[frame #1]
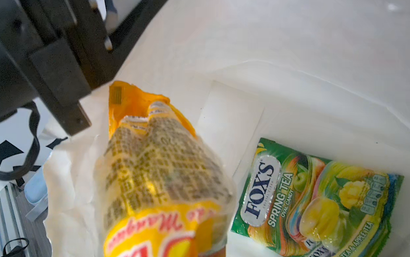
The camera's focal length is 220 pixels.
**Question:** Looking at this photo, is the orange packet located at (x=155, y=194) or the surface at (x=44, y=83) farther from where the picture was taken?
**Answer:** The surface at (x=44, y=83).

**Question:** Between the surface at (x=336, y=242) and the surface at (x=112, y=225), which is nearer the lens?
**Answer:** The surface at (x=112, y=225).

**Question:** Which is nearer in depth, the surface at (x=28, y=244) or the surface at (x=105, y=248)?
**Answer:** The surface at (x=105, y=248).

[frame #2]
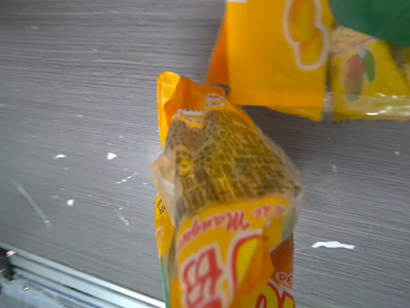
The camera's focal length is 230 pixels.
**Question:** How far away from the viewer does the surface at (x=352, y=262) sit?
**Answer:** Approximately 7.9 in.

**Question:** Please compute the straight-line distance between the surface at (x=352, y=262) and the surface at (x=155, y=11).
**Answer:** Approximately 10.3 in.

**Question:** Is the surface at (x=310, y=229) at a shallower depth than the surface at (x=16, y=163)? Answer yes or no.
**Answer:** Yes.

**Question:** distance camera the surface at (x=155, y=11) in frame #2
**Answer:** Approximately 7.2 in.

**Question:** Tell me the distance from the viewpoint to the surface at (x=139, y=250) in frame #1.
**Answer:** Approximately 2.2 in.

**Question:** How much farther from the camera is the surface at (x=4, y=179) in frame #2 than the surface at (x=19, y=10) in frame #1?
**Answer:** 11.0 in.

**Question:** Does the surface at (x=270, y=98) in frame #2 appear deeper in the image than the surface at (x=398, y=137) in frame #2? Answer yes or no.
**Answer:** No.

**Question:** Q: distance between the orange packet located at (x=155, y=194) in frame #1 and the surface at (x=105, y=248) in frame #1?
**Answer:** Approximately 0.8 in.

